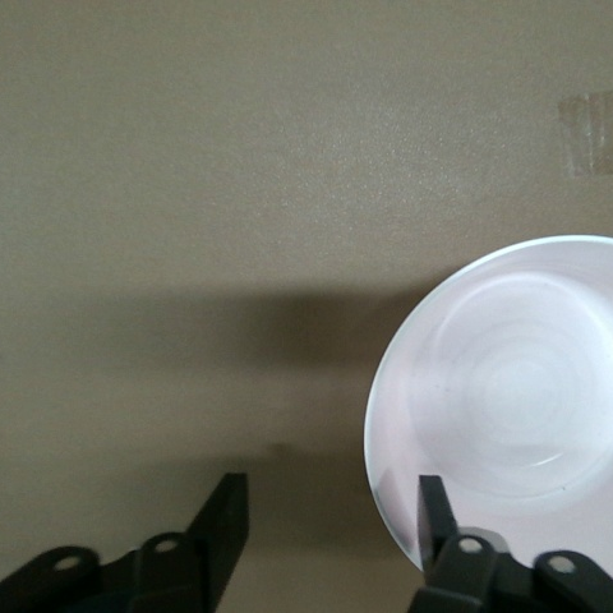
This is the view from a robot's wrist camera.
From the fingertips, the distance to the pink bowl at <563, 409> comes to 3.7 in.
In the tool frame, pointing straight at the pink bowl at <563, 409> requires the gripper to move up.
